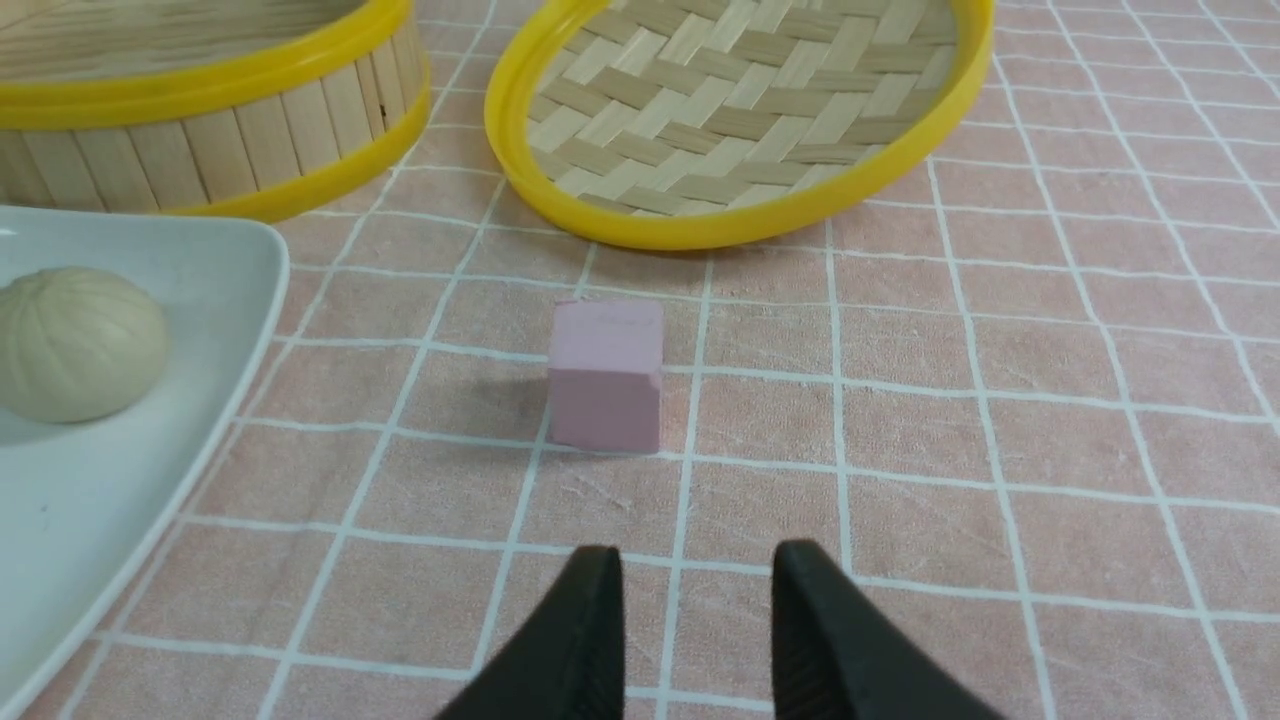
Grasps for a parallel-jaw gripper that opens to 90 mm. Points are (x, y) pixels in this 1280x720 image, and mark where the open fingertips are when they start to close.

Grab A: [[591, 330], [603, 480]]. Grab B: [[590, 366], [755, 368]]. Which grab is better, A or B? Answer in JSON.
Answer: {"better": "A", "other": "finger_hits_object"}

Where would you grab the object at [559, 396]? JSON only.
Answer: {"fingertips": [[521, 395], [693, 397]]}

